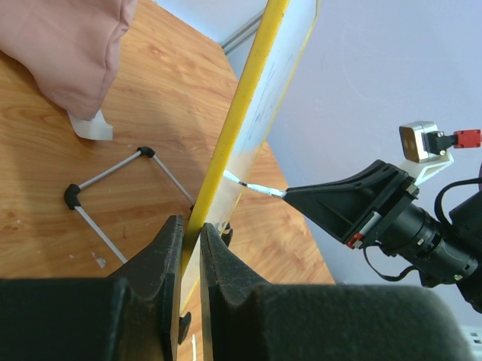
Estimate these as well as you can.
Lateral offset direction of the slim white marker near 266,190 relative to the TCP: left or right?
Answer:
For the slim white marker near 266,190, it's right.
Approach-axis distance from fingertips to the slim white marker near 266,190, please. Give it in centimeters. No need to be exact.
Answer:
Roughly 17 centimeters ahead of the tips.
